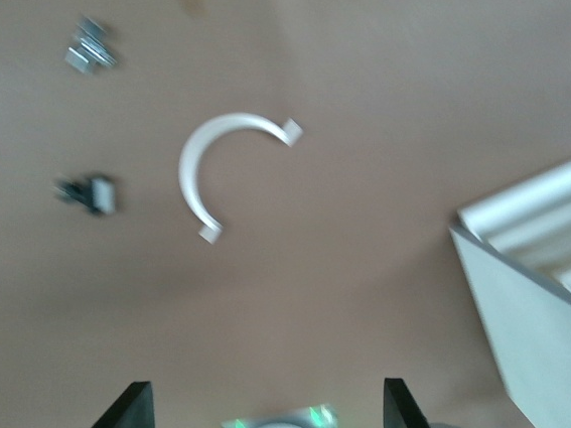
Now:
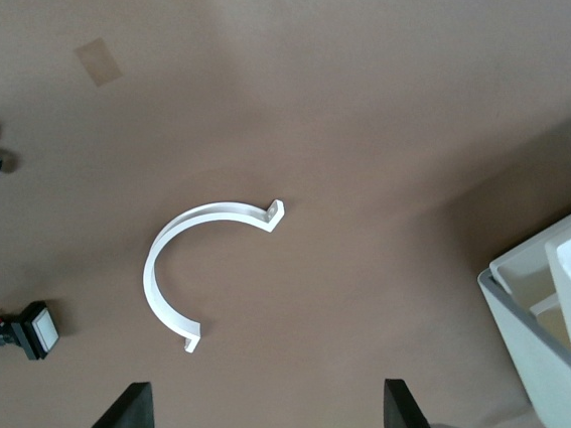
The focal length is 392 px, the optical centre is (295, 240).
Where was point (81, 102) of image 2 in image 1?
[172, 28]
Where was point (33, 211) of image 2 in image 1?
[121, 102]
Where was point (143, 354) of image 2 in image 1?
[169, 243]
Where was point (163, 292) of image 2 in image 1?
[196, 187]
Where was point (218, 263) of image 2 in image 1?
[241, 170]
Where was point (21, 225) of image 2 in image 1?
[110, 110]
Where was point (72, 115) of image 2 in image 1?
[164, 36]
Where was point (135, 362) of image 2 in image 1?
[162, 248]
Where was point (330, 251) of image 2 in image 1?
[329, 177]
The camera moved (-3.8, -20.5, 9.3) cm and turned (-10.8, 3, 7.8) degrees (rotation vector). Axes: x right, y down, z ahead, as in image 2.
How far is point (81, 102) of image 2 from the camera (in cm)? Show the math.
Same point in image 1: (172, 28)
Lens distortion: small
With the camera's turn undone = (172, 28) rotated by (10.8, -3, -7.8) degrees = (93, -61)
Shift in y = -61 − 102 = -163 px
Pixels from centre = -61 − 240 = -301 px
Depth = (focal length × move down − pixels from centre × move ahead) / shift = (392 × (-20.5) − (-301) × 9.3) / (-163) = (-8036 − (-2799.3)) / (-163) = -5236.7 / (-163) = 32.1 cm
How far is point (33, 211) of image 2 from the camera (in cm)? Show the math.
Same point in image 1: (121, 102)
Lens distortion: small
With the camera's turn undone = (121, 102) rotated by (10.8, -3, -7.8) degrees = (55, 37)
Shift in y = 37 − 211 = -174 px
Pixels from centre = 37 − 240 = -203 px
Depth = (focal length × move down − pixels from centre × move ahead) / shift = (392 × (-20.5) − (-203) × 9.3) / (-174) = (-8036 − (-1887.9)) / (-174) = -6148.1 / (-174) = 35.3 cm
